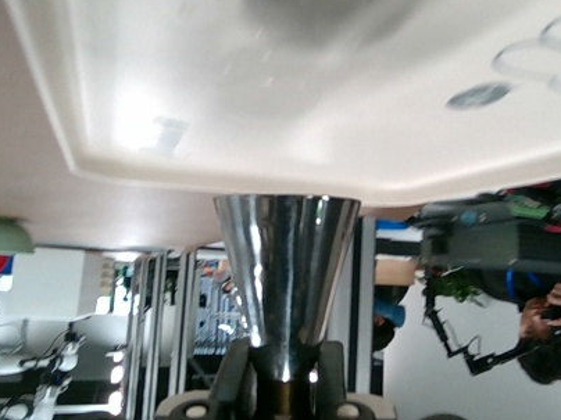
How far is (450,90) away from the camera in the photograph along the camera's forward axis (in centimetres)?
18.0

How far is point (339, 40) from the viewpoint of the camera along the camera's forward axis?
14.8cm

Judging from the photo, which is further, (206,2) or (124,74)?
(124,74)

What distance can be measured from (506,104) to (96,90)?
0.498ft

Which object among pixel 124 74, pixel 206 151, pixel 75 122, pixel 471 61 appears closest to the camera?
pixel 471 61

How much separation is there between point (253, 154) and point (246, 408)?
0.177 meters

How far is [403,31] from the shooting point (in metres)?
0.139

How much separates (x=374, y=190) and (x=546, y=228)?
13.8cm

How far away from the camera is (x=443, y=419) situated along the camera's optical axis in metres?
0.111

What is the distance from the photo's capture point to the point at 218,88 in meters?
0.194

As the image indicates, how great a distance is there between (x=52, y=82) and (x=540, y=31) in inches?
5.95

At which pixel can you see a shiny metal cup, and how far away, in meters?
[283,266], 0.132 meters

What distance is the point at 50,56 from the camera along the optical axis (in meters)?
0.166

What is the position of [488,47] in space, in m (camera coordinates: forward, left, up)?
(0.145, -0.058, 0.046)

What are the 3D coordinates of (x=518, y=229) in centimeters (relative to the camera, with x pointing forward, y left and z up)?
(41.5, -18.9, -1.5)

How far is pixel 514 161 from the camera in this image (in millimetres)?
266

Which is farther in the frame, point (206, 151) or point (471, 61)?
point (206, 151)

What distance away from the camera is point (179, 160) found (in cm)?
32.7
